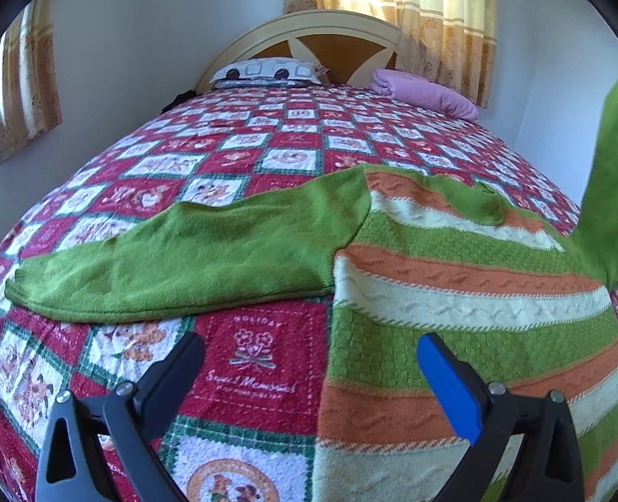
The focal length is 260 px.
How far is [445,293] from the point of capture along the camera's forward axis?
18.6cm

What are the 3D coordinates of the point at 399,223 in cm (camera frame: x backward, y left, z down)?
(-25.1, -9.3, -2.8)

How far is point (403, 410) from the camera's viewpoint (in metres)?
0.116

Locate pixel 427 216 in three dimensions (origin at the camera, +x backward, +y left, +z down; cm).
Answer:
(-26.8, -13.5, -4.0)

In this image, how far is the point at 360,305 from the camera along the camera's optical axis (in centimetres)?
16.1

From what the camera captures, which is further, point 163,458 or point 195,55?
point 195,55

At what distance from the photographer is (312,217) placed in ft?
0.817

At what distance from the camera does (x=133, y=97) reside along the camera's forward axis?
1.174 meters

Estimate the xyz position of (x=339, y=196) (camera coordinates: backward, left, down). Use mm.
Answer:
(-282, -34, -62)

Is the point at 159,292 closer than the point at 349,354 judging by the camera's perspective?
No

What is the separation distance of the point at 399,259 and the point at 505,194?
35.4 cm

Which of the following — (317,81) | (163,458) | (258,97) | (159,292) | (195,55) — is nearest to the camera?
(163,458)

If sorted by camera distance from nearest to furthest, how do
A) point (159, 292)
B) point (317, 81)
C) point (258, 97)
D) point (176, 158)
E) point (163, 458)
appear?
point (163, 458), point (159, 292), point (176, 158), point (258, 97), point (317, 81)

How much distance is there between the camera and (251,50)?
47.42 inches

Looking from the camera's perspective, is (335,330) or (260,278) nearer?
(335,330)

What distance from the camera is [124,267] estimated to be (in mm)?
183

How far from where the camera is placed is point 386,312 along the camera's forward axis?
0.168 m

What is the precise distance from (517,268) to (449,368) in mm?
221

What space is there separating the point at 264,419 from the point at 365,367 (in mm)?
65

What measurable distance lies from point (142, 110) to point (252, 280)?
191.6 cm

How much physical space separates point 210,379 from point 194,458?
5.1 centimetres

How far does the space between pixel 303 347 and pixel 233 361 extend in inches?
1.78

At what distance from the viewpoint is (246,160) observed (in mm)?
350
